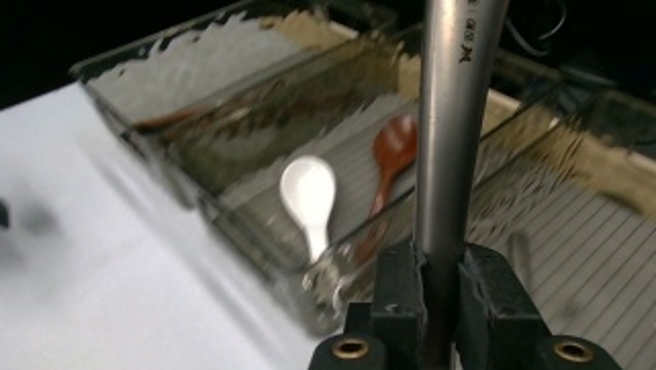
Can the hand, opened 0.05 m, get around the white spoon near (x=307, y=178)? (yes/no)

Yes

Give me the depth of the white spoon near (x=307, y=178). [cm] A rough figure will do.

36 cm.

